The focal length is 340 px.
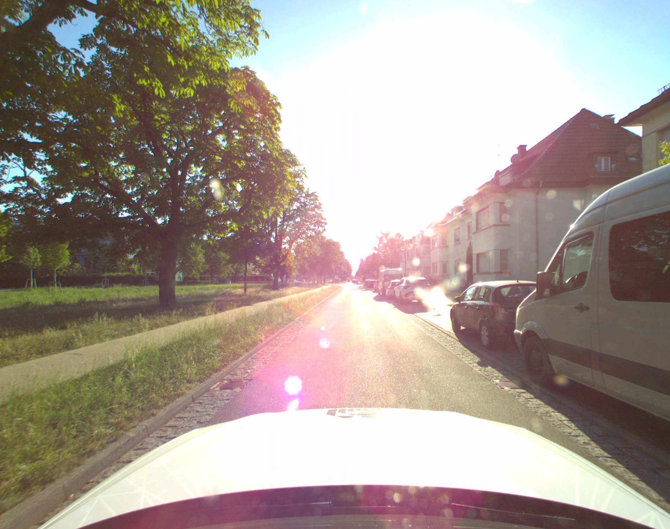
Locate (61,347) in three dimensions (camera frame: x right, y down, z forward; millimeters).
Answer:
(-5653, 1702, 7238)

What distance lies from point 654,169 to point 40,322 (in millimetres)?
13167

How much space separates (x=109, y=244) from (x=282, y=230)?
15903 mm

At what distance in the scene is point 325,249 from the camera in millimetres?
71669

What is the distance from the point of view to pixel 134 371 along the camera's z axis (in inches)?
212

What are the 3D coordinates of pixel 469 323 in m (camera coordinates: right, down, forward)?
(3.50, 1.52, 8.61)

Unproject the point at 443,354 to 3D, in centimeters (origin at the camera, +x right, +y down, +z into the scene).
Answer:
(225, 185, 683)

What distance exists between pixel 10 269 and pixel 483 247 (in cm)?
6665

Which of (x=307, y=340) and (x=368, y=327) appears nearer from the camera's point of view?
(x=307, y=340)

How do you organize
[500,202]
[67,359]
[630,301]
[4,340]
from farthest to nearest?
[500,202] > [4,340] > [67,359] > [630,301]

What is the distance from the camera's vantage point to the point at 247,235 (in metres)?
25.6

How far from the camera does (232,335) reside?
26.2ft

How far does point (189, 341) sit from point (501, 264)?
20080 mm

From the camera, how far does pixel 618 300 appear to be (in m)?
3.22

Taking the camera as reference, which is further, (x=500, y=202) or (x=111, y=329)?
(x=500, y=202)

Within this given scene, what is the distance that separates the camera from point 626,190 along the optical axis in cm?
330

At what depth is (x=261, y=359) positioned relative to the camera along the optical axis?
670 cm

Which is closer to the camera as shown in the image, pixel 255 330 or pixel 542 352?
pixel 542 352

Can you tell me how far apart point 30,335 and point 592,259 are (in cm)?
1043

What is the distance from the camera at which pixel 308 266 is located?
215ft

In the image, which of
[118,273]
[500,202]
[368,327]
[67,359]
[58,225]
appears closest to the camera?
[67,359]

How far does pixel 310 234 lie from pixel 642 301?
3238 centimetres

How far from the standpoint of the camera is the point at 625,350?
315 centimetres
